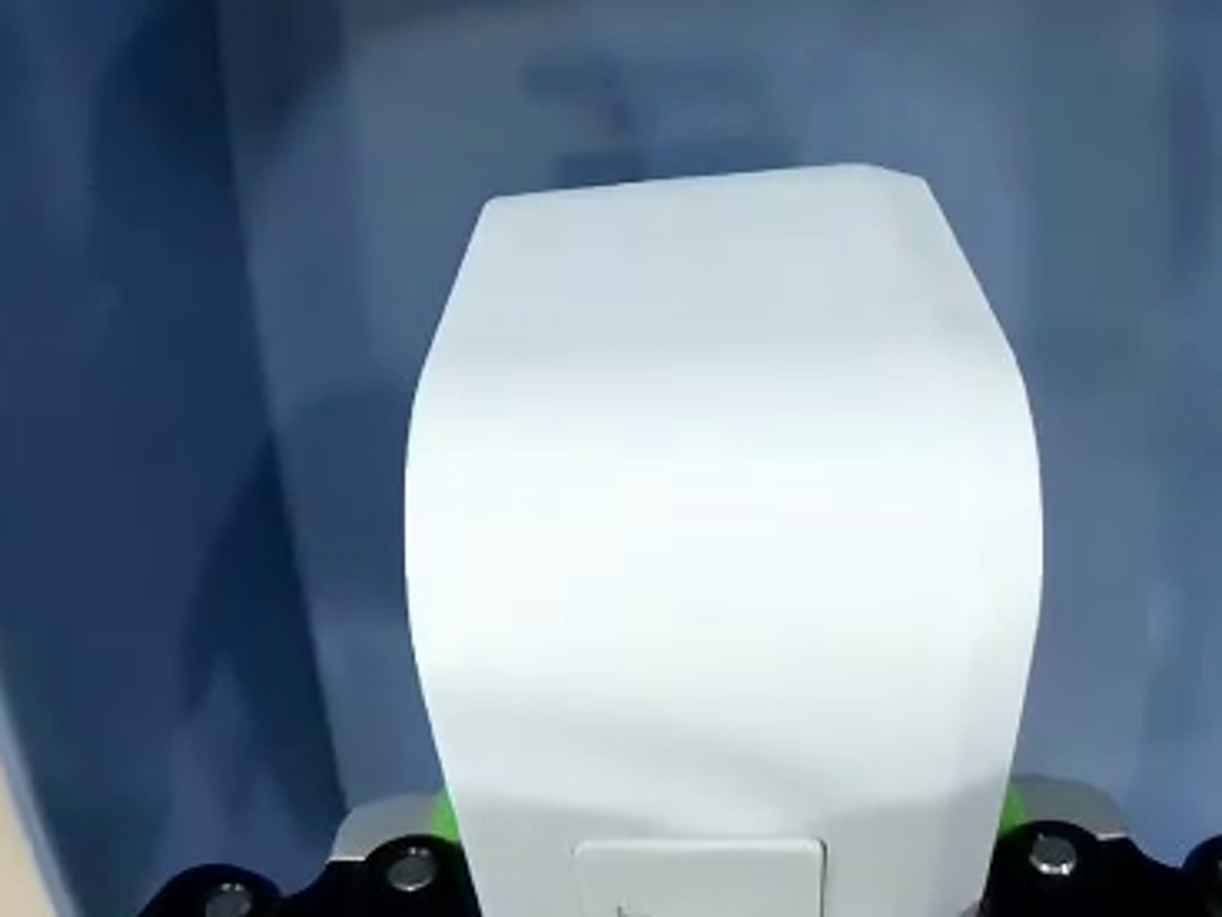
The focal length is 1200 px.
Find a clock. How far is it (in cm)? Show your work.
Location: (718, 566)
Opposite edges: (421, 682), (1036, 626)
Size in the image = √((1036 − 421)² + (682 − 626)²) = 618 px
True size ≈ 4.6 cm
Distance from the camera = focal length × true size / size in the image = 1200 × 4.6 / 618 = 8.9 cm
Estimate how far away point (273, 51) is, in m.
0.173
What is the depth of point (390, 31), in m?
0.174
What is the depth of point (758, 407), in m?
0.083
